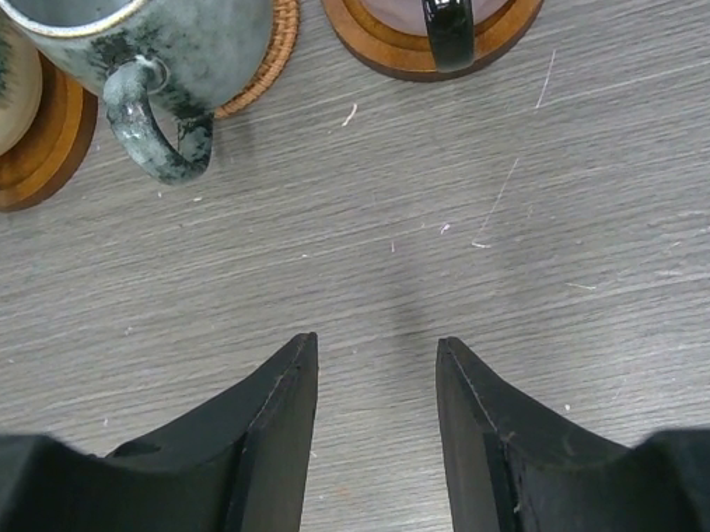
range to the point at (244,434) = 0.081 metres
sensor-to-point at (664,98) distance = 0.236 metres
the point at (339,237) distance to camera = 0.265 metres
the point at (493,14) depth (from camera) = 0.242 metres
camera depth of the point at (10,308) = 0.305 metres
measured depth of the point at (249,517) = 0.074 metres
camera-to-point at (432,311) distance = 0.251 metres
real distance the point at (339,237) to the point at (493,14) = 0.121 metres
